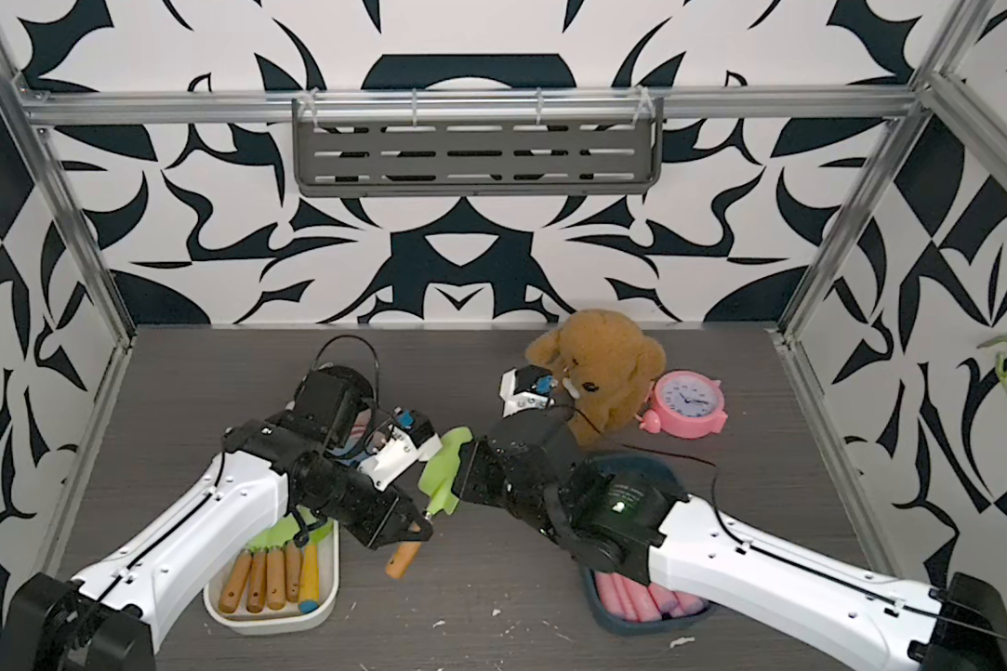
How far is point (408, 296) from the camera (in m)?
1.224
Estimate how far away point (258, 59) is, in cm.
91.4
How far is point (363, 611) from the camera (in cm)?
90.9
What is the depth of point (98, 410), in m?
1.180
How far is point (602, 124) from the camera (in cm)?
99.1
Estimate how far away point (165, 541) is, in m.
0.502
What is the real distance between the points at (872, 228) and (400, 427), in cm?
81.8
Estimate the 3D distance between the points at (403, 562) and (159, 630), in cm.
38.0
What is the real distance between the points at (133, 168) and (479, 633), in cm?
82.6
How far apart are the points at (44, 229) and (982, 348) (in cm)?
125.4
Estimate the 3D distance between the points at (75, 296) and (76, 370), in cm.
11.9
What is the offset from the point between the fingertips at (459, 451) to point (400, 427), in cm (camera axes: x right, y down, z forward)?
-6.6, -2.9, -3.7
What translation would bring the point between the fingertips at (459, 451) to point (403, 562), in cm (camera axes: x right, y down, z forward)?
-6.5, 13.0, 1.7
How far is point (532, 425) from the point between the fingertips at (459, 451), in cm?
22.0
